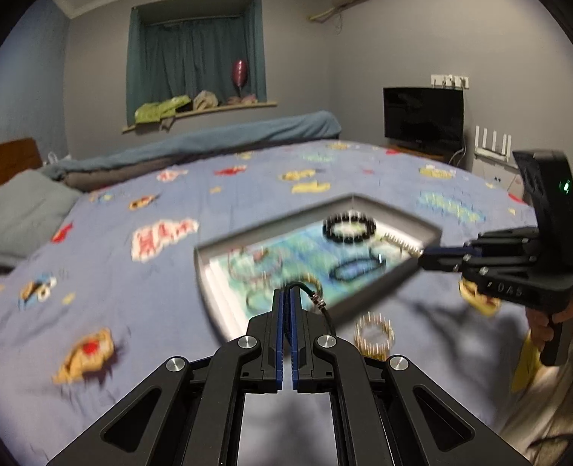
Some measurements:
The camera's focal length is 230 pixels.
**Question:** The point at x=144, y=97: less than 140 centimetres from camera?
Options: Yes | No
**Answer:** No

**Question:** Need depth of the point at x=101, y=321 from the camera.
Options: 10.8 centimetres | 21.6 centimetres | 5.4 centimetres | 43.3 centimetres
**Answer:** 21.6 centimetres

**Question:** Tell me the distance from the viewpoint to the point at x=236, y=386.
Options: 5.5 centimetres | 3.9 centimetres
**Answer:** 5.5 centimetres

